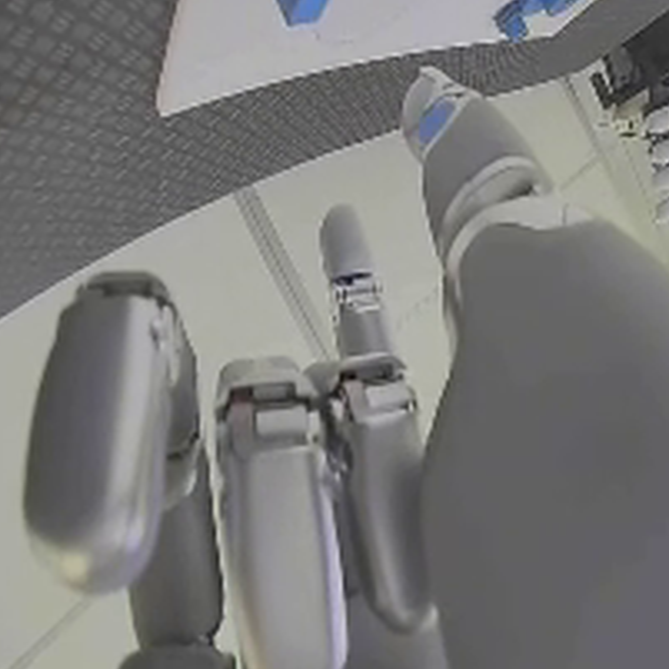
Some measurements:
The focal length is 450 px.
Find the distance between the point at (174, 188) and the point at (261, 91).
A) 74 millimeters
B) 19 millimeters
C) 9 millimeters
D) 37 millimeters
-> A)
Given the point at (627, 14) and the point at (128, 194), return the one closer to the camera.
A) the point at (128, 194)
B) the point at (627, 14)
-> A)
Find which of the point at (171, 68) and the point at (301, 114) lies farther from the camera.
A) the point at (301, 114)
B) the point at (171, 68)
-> A)
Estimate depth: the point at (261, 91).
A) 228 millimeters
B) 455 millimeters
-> A)
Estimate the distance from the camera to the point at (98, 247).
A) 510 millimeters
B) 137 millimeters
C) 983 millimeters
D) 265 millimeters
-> D)
